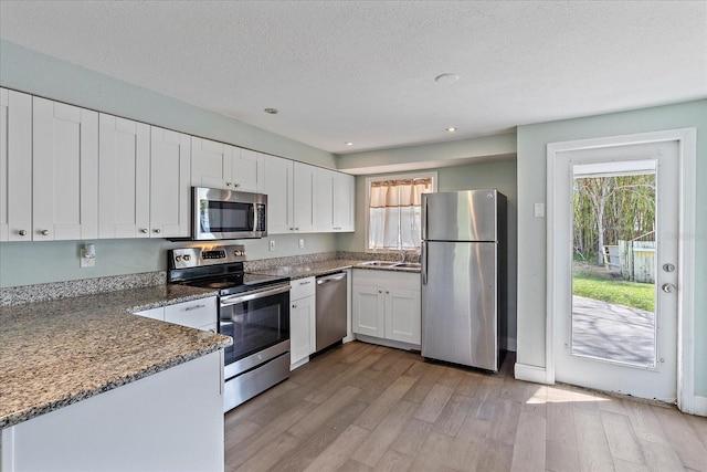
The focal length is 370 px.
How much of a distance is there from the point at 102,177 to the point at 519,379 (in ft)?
11.7

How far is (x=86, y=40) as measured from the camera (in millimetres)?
1886

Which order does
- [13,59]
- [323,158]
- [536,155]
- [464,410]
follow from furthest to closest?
[323,158], [536,155], [464,410], [13,59]

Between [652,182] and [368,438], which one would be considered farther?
[652,182]

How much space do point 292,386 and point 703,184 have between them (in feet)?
11.3

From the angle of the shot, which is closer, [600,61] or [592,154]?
[600,61]

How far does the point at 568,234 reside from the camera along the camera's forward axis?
3154 millimetres

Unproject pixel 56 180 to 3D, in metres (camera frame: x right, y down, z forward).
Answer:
(-1.64, -0.30, 2.02)

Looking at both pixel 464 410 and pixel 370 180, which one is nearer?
pixel 464 410

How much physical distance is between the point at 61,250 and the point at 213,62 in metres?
1.49

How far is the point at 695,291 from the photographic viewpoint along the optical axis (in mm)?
2648

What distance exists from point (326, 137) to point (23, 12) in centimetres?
246

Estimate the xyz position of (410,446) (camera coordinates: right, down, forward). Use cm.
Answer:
(35, 129, 225)

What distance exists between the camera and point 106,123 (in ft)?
7.34

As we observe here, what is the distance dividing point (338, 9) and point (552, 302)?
283 cm

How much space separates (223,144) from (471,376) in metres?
2.96

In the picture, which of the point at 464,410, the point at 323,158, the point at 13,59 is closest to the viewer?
the point at 13,59

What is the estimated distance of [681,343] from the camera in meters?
2.71

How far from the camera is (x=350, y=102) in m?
2.75

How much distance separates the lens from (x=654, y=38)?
1.81 m

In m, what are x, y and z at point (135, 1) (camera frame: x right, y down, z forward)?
(-0.93, -1.00, 1.56)

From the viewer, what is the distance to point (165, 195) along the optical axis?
8.46 feet

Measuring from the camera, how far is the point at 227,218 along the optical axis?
298cm
